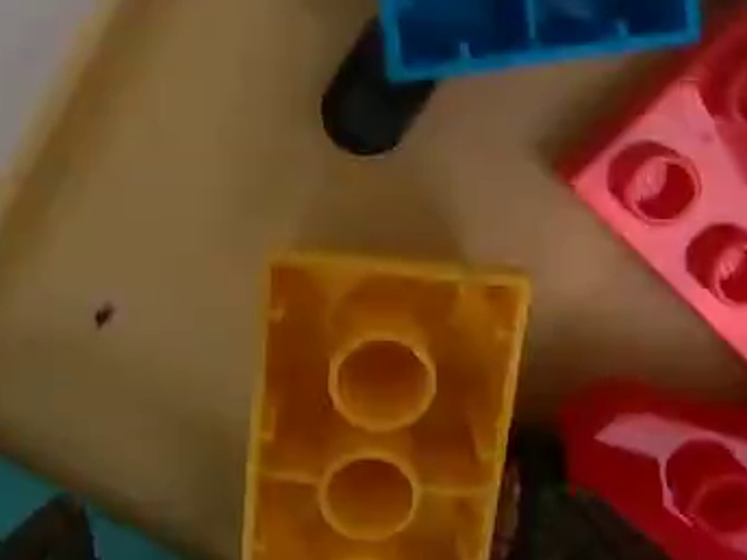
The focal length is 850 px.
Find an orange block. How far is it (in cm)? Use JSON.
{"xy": [391, 359], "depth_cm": 11.2}
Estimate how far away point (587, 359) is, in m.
0.13
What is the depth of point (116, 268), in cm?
12.9
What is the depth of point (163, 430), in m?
0.14
